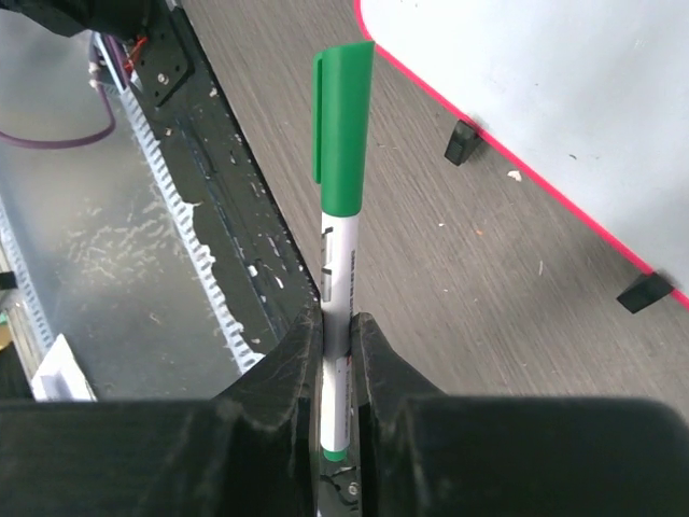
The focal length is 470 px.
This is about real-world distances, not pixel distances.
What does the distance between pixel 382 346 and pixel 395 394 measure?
2.8 cm

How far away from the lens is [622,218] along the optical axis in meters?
0.25

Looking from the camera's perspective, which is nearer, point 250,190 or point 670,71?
point 670,71

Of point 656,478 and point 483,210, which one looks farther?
point 483,210

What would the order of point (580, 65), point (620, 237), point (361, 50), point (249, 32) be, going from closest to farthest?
point (361, 50)
point (580, 65)
point (620, 237)
point (249, 32)

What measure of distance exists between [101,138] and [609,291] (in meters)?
0.55

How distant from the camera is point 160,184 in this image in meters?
0.51

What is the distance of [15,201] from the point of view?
697 mm

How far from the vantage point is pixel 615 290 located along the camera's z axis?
11.50 inches

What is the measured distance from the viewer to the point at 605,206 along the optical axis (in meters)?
0.25

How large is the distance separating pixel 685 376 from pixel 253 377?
0.973ft

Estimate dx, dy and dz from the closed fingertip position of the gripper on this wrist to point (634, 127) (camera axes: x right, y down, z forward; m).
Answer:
(0.134, -0.079, 0.061)

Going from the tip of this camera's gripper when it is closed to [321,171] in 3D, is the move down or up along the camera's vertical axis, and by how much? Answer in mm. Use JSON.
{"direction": "up", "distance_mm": 42}

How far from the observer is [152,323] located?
54.8cm

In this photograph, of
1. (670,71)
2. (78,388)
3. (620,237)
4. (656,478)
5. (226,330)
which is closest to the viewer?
(656,478)

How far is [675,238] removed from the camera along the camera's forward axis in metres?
0.23

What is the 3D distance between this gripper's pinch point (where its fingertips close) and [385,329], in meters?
0.24

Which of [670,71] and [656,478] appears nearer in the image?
[656,478]

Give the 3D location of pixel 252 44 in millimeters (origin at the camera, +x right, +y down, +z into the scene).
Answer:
(-84, -195, 427)

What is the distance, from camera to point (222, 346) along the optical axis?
48.8cm

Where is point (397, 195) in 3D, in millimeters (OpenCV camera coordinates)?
(42, -49, 366)

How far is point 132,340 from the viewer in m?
0.57

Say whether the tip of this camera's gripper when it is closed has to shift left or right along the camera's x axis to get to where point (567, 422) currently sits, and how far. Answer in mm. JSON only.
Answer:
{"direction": "right", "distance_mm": 18}

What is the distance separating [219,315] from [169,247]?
0.10 metres

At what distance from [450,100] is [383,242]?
12.1cm

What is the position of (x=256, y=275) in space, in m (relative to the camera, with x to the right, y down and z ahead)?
(-0.085, 0.016, 0.454)

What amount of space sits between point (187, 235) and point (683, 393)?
1.463 feet
